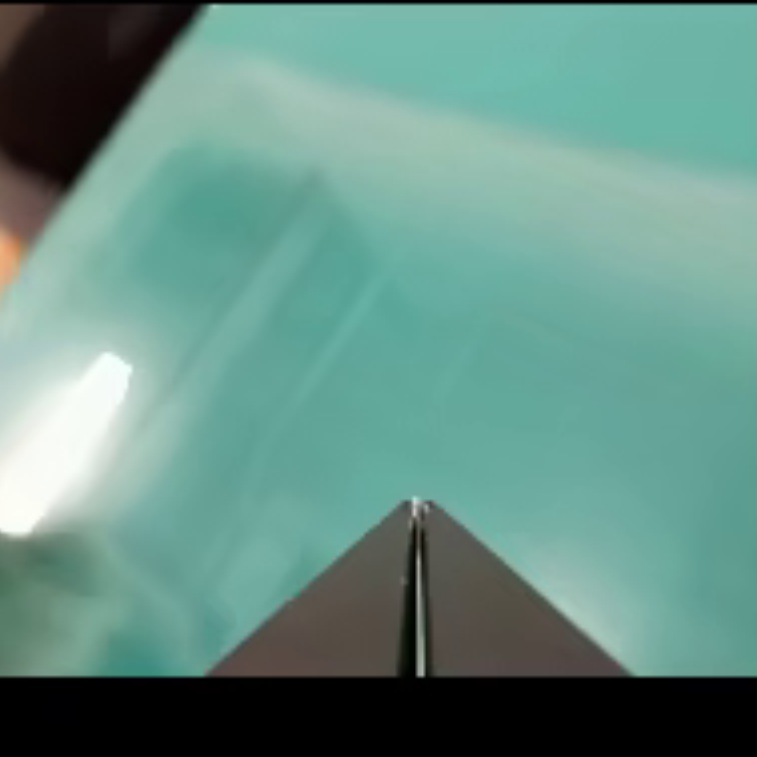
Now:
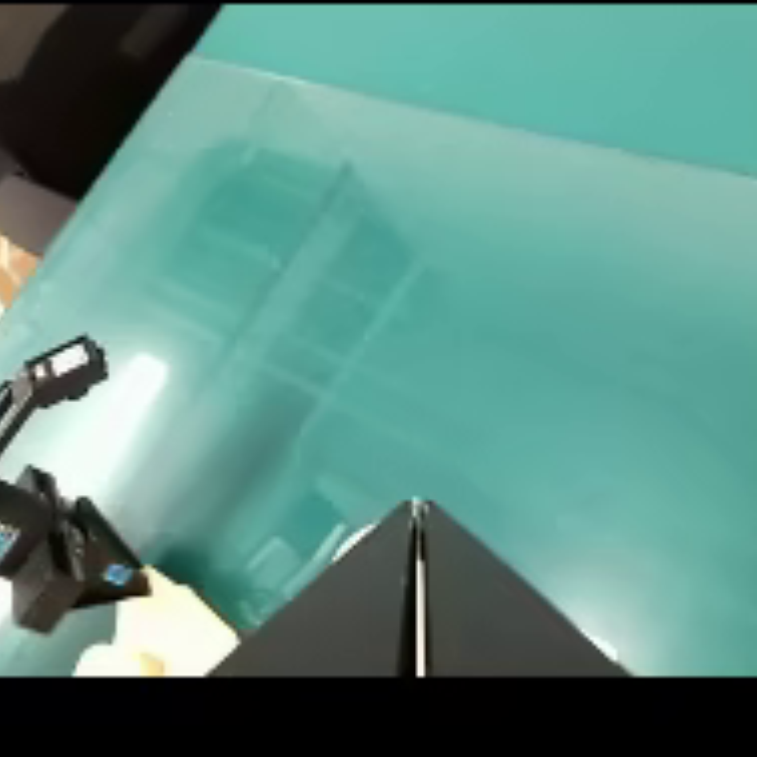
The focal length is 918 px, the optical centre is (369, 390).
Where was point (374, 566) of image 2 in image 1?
on the gripper
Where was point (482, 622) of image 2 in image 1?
on the gripper
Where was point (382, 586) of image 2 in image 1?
on the gripper
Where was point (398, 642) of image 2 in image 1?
on the gripper
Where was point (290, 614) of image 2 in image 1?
on the gripper
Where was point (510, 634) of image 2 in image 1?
on the gripper
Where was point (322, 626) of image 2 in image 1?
on the gripper
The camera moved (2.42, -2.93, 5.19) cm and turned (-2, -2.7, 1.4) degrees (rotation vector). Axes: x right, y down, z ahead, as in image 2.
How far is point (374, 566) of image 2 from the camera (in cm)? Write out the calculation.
Same point in image 1: it moves with the camera, so can't triangulate
Depth ≈ 13.5 cm
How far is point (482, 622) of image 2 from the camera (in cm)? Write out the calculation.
Same point in image 1: it moves with the camera, so can't triangulate
Depth ≈ 11.8 cm
